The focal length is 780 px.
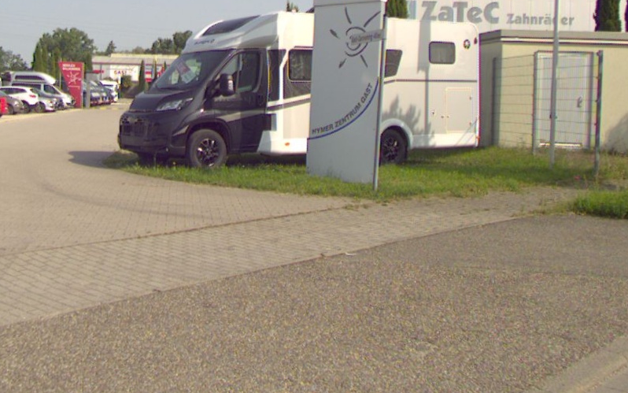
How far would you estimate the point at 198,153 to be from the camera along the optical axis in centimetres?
1288

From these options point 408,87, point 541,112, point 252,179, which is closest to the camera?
point 252,179

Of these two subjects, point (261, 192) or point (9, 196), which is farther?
point (261, 192)

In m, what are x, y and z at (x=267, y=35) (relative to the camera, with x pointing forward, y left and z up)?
(13.41, 0.76, 2.64)

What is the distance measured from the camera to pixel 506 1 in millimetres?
47589

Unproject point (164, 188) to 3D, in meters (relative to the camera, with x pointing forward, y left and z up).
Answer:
(10.36, 1.97, 0.08)

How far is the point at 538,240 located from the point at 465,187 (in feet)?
12.1

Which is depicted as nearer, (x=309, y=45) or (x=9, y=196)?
(x=9, y=196)

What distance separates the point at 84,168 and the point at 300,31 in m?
4.42

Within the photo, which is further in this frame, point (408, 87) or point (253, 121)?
point (408, 87)

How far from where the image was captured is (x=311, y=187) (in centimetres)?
1096

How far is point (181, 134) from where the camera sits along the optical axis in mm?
12628

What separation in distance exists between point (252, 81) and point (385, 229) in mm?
6104

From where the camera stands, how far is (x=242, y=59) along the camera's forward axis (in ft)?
51.4

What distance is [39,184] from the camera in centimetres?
1015

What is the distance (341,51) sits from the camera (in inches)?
506

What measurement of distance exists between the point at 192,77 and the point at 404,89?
400cm

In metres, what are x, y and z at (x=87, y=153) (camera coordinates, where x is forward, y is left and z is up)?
(15.44, 4.55, 0.78)

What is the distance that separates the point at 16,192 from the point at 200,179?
2.94 meters

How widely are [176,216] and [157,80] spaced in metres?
6.50

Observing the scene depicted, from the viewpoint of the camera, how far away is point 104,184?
10457 mm

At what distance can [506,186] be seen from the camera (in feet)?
41.8

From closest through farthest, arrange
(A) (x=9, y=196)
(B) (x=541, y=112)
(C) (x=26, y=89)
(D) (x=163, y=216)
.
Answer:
(D) (x=163, y=216)
(A) (x=9, y=196)
(B) (x=541, y=112)
(C) (x=26, y=89)
